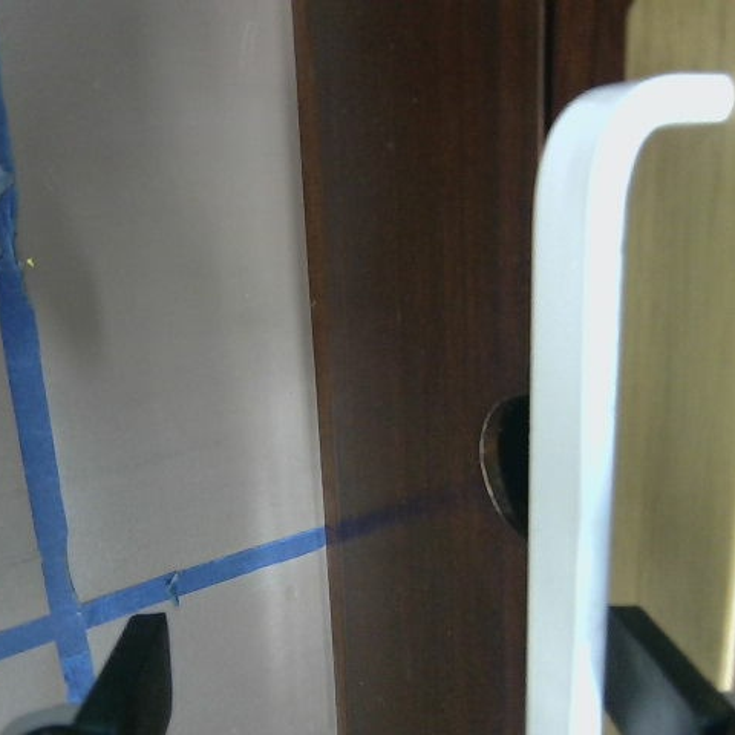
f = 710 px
For the tool tip to get to the metal handle at x=584, y=414, move it 1 inch to the right, 2 inches up and 1 inch back.
